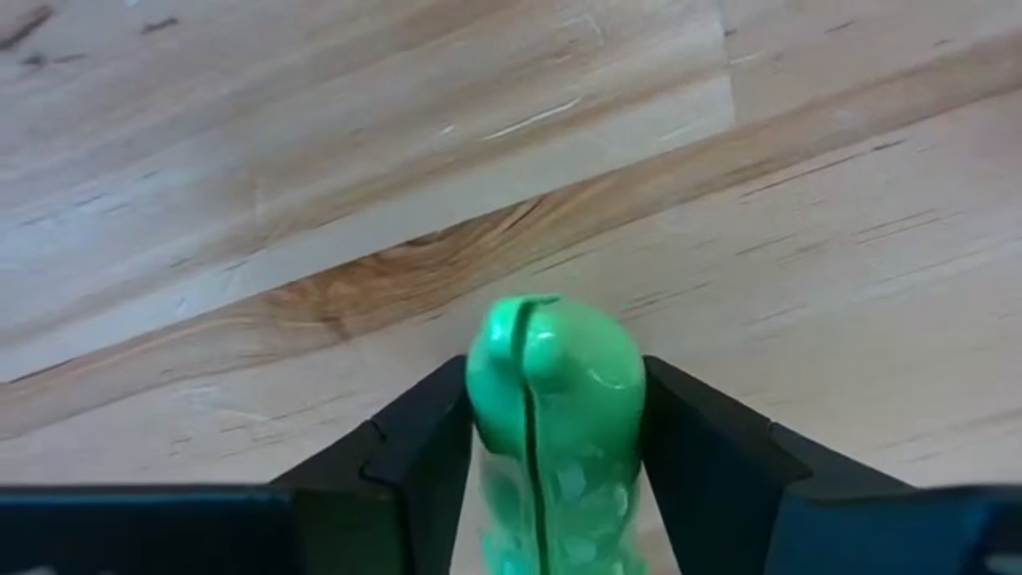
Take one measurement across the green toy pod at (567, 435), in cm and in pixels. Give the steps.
Physical size ≈ 2.7 cm
Endpoints: (479, 435), (637, 435)
Size in the image = 637 − 479 = 158 px
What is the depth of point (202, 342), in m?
0.10
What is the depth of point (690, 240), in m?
0.10
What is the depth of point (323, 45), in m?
0.08
